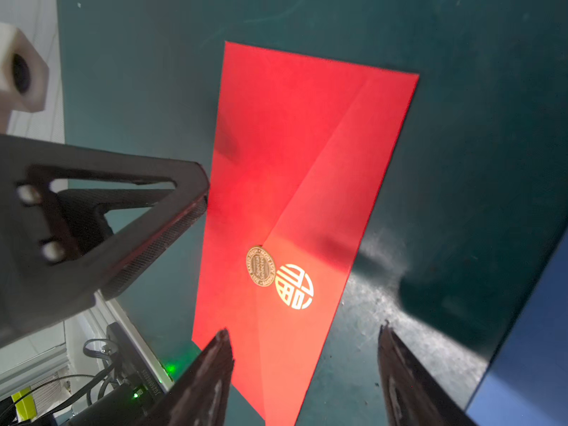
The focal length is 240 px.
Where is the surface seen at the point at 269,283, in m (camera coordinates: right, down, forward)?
(-0.008, 0.041, 0.149)

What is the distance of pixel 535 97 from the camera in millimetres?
68

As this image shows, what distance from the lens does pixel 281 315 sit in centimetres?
14.8

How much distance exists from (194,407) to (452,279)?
0.328 ft

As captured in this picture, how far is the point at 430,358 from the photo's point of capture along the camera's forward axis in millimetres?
99

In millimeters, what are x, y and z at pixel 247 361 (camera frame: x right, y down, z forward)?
(-26, 101, 177)

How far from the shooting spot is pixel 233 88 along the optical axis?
0.141m

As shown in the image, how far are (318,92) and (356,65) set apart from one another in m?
0.019

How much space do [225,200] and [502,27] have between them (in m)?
0.148

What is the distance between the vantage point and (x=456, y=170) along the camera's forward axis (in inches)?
3.27

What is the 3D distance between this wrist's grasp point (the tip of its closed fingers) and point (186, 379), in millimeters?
41

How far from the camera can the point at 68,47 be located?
27.9cm

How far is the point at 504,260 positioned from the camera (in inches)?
3.10

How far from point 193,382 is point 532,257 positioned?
0.115m

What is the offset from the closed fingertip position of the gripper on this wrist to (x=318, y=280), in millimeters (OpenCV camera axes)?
(12, -15, 32)

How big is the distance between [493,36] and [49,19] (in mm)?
420

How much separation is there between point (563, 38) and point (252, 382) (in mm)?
223

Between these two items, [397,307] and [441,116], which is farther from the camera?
[397,307]

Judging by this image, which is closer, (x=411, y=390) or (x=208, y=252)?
(x=411, y=390)

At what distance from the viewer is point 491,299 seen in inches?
3.26

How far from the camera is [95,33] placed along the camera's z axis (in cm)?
23.4

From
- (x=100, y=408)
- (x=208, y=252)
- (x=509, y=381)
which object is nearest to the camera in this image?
(x=509, y=381)

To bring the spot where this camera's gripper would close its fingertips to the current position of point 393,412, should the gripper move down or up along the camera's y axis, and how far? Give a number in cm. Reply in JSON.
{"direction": "down", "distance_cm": 1.9}

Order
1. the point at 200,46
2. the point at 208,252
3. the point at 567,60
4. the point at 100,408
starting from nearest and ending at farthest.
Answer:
the point at 567,60 → the point at 200,46 → the point at 208,252 → the point at 100,408

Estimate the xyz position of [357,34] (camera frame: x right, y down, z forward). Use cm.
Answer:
(3.0, -6.9, 9.6)

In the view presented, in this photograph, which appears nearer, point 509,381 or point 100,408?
point 509,381

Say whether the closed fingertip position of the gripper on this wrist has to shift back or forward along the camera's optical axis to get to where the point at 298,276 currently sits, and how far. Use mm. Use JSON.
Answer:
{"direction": "forward", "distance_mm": 39}
